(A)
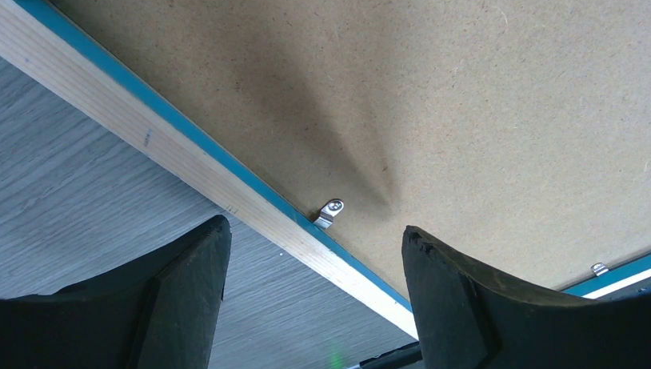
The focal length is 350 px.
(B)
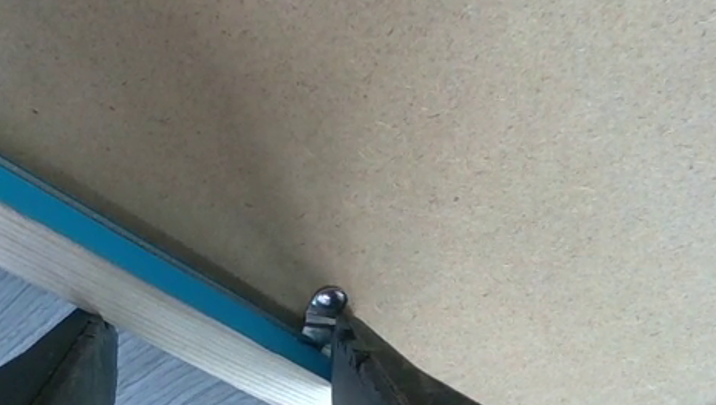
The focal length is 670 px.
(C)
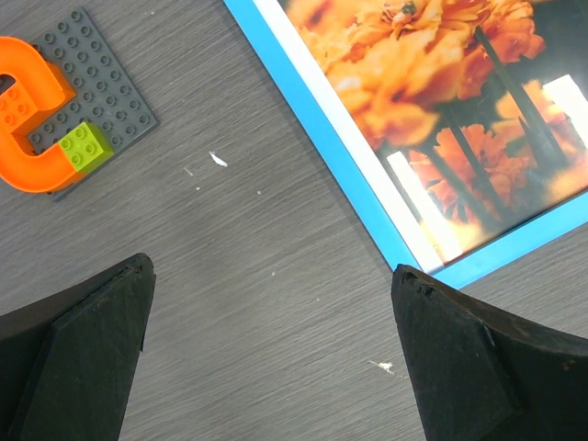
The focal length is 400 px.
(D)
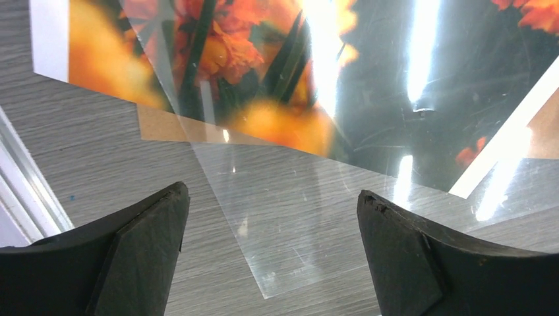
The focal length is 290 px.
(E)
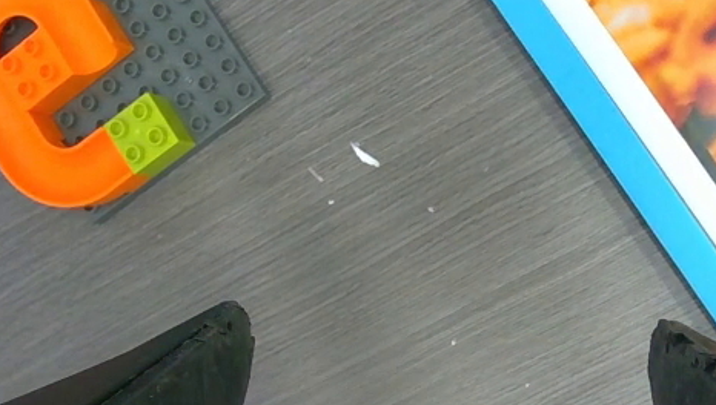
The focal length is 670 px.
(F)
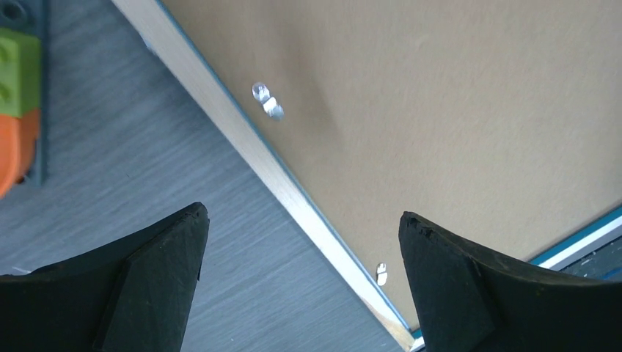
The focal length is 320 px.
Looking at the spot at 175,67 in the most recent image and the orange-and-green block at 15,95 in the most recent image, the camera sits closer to the orange-and-green block at 15,95 in the most recent image.
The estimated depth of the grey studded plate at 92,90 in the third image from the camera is 35 centimetres.
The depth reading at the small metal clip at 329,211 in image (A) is 16 centimetres.
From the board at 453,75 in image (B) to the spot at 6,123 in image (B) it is 8 centimetres.
